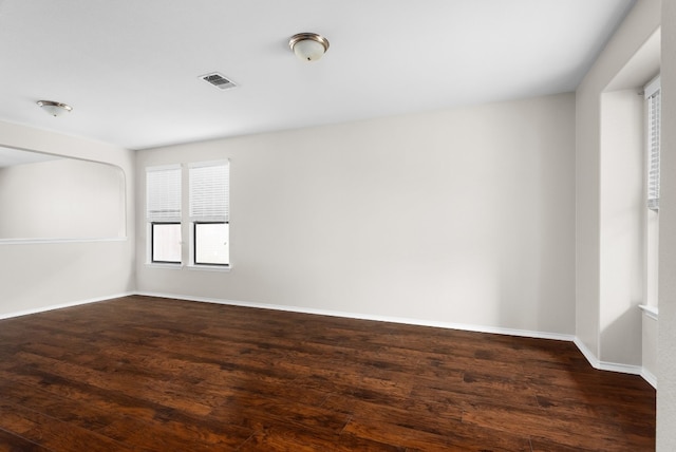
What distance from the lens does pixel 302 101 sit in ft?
12.3

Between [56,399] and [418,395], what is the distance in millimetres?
2549

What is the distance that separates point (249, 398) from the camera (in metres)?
2.28

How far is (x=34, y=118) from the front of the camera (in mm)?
4266

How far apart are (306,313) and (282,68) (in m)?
3.18

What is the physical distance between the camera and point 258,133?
16.4ft

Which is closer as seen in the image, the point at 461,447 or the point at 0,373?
the point at 461,447

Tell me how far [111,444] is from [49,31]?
2.85m

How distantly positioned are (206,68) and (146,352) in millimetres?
2770

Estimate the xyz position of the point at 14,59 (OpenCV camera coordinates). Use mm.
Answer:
(-2787, -1432, 2781)

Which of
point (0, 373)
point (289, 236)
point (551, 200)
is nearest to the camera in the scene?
point (0, 373)

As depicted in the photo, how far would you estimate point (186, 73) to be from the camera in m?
3.06

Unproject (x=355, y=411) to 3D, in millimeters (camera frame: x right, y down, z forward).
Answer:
(114, 1212, 2113)

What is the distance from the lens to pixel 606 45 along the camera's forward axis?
2.59 m

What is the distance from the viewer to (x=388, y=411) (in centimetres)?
211

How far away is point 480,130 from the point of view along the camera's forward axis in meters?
3.78

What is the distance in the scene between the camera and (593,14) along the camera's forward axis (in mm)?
2223

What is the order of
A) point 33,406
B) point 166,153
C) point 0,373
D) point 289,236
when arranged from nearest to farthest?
1. point 33,406
2. point 0,373
3. point 289,236
4. point 166,153

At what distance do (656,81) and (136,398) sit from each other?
4416 millimetres

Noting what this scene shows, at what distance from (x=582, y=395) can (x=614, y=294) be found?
91 centimetres

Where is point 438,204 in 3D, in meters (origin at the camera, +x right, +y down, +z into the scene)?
(1.23, -0.27, 3.96)

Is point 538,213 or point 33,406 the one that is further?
point 538,213
